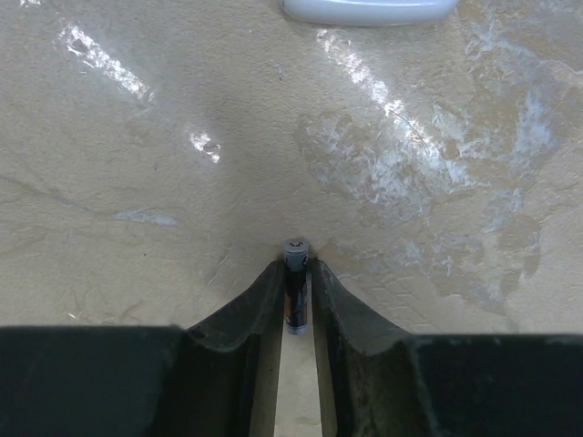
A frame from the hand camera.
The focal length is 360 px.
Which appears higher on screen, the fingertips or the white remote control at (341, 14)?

In the image, the white remote control at (341, 14) appears higher than the fingertips.

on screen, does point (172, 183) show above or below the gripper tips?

Point (172, 183) appears above the gripper tips in the image.

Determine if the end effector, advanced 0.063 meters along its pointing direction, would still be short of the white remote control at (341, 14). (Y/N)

N

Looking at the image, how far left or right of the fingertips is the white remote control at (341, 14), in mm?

13 millimeters to the right to line up with the white remote control at (341, 14).

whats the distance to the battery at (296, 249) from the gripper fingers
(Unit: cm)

About 0.9 centimeters straight-line.

